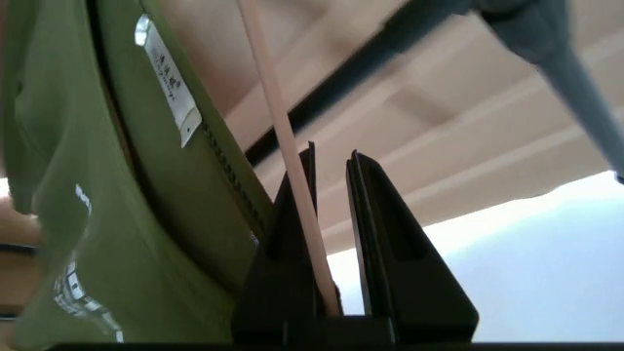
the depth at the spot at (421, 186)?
80.9 centimetres

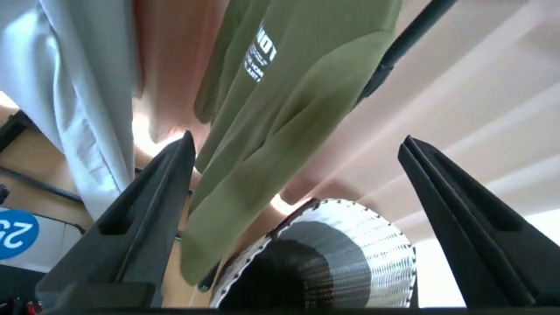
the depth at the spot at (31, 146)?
83.3 centimetres

